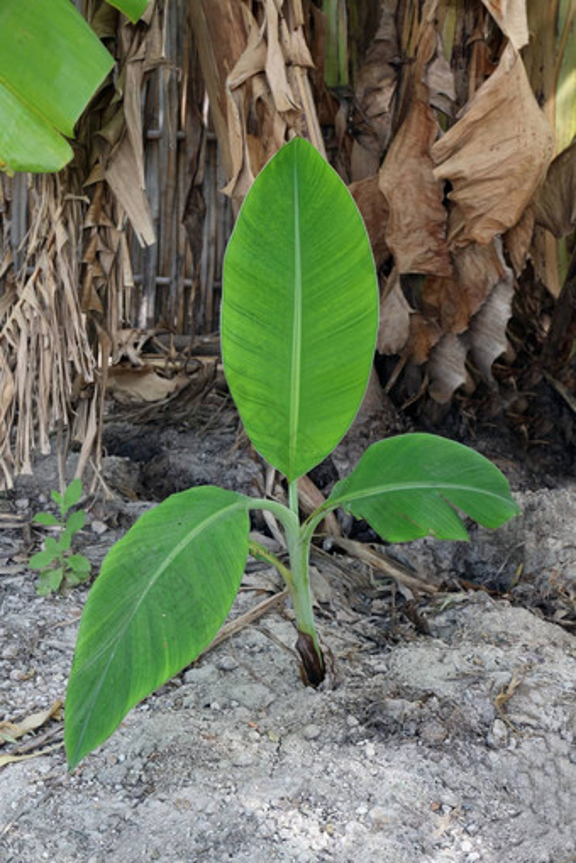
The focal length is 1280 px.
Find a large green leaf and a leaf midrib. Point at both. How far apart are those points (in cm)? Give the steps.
Large green leaf: pixel (297, 308), depth ≈ 145.5 cm
Leaf midrib: pixel (295, 334), depth ≈ 146.1 cm
Offset in the image plane ≈ 2.8 cm
Depth offset = 146.1 - 145.5 = 0.6 cm
Straight-line distance = √(offset in the image plane² + depth offset²) = √(2.8² + 0.6²) = 2.9 cm
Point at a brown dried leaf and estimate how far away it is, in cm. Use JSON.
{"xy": [495, 154], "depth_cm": 189.9}
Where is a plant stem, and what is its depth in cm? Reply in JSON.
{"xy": [299, 586], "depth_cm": 152.5}
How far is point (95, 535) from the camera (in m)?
2.054
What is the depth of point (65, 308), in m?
1.939
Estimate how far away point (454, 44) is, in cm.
206.2
